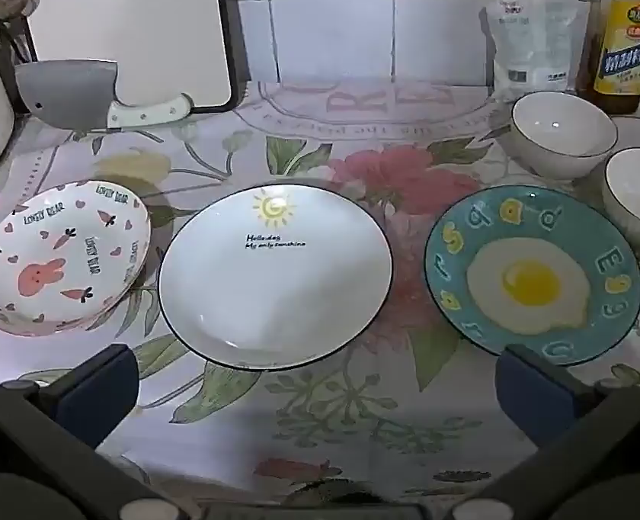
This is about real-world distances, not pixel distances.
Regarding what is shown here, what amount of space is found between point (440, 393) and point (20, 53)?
66.6 centimetres

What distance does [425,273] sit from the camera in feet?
1.548

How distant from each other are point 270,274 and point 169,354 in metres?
0.118

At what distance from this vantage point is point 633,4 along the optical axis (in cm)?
54.3

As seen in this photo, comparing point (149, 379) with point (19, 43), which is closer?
point (149, 379)

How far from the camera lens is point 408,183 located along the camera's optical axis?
23.41 inches

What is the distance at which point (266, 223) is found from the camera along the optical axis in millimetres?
554

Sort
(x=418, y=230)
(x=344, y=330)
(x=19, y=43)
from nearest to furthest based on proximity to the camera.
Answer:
(x=344, y=330), (x=418, y=230), (x=19, y=43)

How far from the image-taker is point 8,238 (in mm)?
553

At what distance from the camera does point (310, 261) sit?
53.2cm

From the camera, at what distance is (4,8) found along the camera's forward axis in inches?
22.93

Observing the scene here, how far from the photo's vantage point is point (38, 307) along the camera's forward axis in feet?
1.671

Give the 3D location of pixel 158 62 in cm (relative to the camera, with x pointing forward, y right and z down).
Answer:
(65.9, -20.1, -24.3)

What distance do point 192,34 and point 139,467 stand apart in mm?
484

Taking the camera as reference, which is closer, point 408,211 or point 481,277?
point 481,277

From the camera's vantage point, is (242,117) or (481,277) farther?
(242,117)

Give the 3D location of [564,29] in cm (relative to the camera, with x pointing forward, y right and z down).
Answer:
(61.4, 30.2, -27.8)

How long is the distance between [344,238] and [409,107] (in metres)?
0.247

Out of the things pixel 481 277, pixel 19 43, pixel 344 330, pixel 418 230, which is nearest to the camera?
pixel 344 330

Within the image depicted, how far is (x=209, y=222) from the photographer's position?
54.0 cm

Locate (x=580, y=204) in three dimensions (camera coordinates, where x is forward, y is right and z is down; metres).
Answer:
(0.517, 0.255, -0.051)

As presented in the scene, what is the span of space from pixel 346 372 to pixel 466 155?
0.984ft

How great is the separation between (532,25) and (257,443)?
55.0 centimetres
